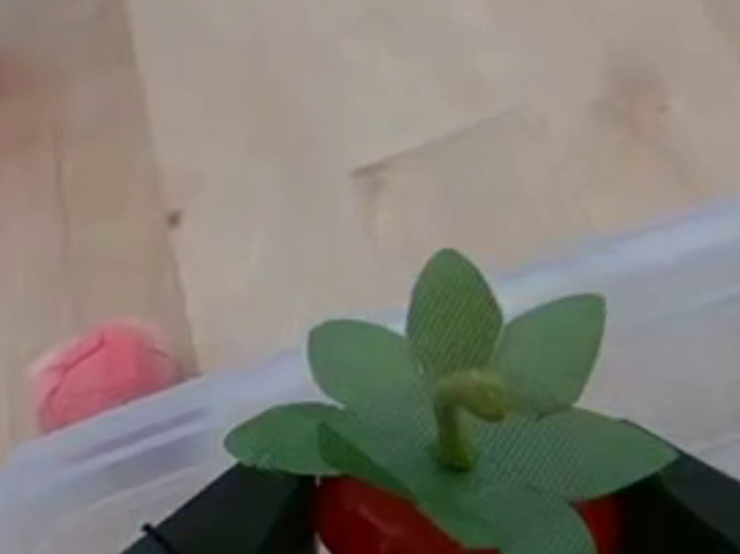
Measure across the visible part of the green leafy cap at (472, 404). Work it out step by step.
True size ~ 3.6 cm
Endpoints: (316, 327), (631, 484)
Apparent size = sqrt((631 - 316)**2 + (484 - 327)**2) = 352 px
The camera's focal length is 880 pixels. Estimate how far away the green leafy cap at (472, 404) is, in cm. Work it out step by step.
Depth = focal length * true size / apparent size = 880 * 3.6 / 352 = 9.0 cm
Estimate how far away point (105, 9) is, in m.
0.26
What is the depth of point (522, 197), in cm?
19.9
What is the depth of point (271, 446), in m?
0.09
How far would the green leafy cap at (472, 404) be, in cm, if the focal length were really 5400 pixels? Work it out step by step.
Depth = focal length * true size / apparent size = 5400 * 3.6 / 352 = 55.2 cm
